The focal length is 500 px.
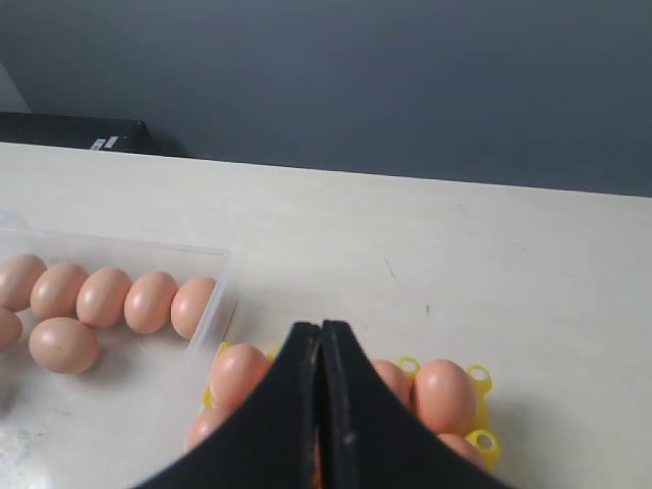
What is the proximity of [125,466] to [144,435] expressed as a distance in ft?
0.08

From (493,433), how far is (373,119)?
62.1 cm

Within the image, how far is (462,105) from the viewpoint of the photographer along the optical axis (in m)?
0.82

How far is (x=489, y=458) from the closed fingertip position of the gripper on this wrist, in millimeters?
251

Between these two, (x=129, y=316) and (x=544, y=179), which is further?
(x=544, y=179)

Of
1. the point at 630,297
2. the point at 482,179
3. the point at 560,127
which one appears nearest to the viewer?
the point at 630,297

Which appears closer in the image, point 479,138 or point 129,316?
point 129,316

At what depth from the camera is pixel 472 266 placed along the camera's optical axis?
0.48 m

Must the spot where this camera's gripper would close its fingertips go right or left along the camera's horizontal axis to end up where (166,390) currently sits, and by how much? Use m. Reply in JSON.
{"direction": "left", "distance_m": 0.128}

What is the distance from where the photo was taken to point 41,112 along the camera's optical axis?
1.14 meters

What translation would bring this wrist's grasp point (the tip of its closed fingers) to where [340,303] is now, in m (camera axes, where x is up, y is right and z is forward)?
(-0.042, 0.016, 0.342)

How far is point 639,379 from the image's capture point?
0.39 metres

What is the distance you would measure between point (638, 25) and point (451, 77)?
0.25m

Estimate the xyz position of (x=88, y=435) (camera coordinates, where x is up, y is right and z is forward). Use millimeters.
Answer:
(-164, -183, 392)

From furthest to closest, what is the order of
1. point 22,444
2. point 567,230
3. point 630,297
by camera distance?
point 567,230 > point 630,297 > point 22,444

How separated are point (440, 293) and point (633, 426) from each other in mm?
171

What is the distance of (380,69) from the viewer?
813 millimetres

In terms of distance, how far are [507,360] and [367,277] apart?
0.14m

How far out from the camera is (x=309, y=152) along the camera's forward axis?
992 millimetres

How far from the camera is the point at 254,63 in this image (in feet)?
2.86

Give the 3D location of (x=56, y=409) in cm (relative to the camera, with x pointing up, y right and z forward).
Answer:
(-15.0, -21.6, 41.0)

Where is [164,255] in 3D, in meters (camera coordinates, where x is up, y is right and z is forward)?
(-0.029, -0.144, 0.452)

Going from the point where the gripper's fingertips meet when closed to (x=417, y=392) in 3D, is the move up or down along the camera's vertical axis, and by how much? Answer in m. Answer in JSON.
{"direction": "down", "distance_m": 0.080}

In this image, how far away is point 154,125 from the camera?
41.90 inches

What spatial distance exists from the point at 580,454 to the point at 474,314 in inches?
5.08

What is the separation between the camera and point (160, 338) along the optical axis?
449 millimetres

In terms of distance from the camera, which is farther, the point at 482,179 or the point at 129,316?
the point at 482,179
